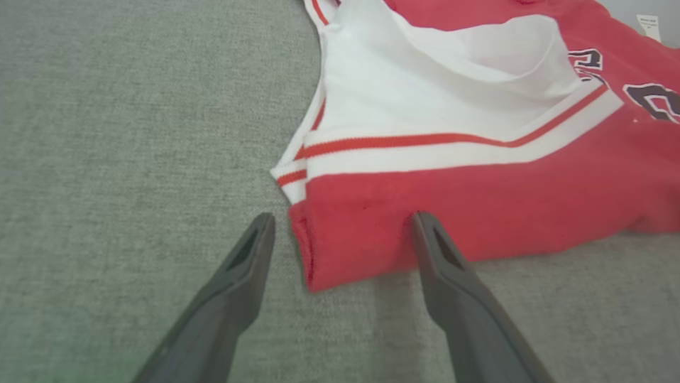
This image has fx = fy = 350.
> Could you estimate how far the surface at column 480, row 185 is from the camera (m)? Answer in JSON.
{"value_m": 0.121}
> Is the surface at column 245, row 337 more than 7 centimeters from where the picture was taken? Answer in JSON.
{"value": true}
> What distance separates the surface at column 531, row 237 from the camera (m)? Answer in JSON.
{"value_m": 0.125}
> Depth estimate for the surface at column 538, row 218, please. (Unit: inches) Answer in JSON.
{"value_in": 4.9}
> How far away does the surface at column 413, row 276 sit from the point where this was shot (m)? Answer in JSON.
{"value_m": 0.111}
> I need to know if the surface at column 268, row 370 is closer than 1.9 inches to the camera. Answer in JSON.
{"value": false}
